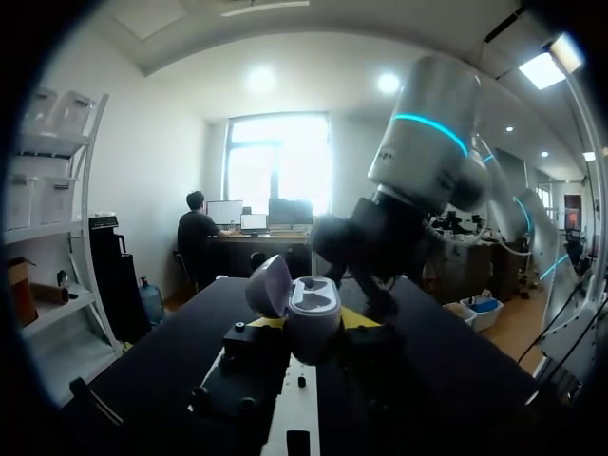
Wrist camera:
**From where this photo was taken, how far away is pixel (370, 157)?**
About 2.762 m

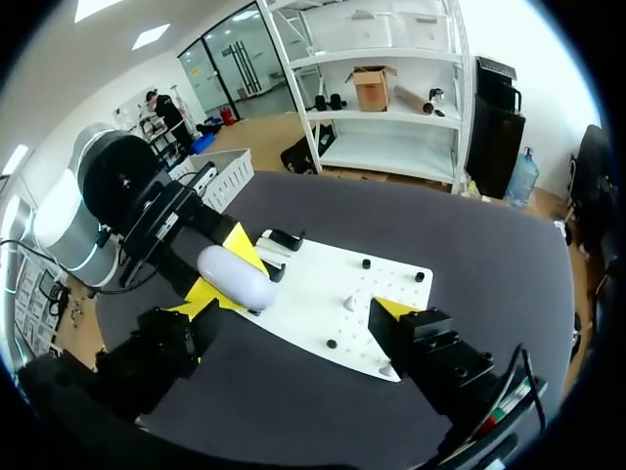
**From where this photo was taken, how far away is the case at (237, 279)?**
About 0.114 m

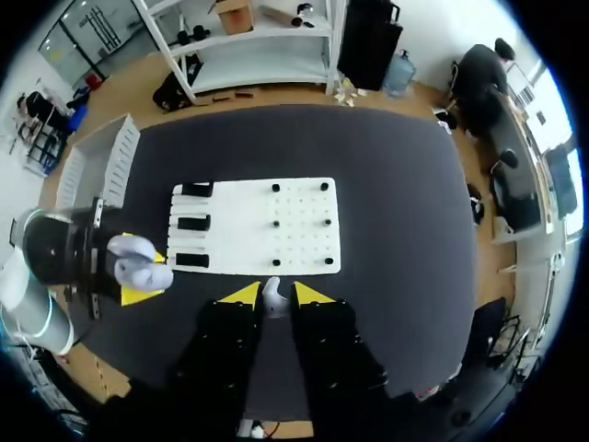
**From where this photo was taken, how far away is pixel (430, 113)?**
About 1.275 m

